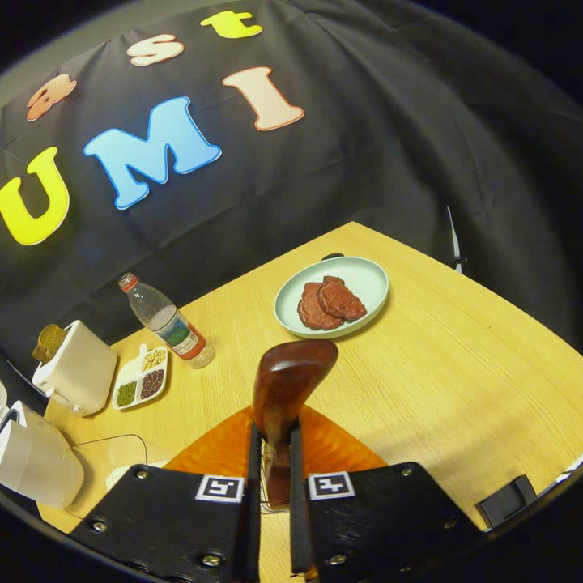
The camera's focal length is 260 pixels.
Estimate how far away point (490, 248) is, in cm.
52.0
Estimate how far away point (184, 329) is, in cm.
40.8
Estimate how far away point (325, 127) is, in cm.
59.6
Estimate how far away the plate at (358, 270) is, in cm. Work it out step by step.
Real span: about 20.5 cm
Opposite edges: (275, 317), (387, 279)
Span in pixels = sqrt((387 - 275)^2 + (317 - 279)^2) = 118 px
Distance = focal length * real span / span in pixels = 260 * 20.5 / 118 = 45.2 cm
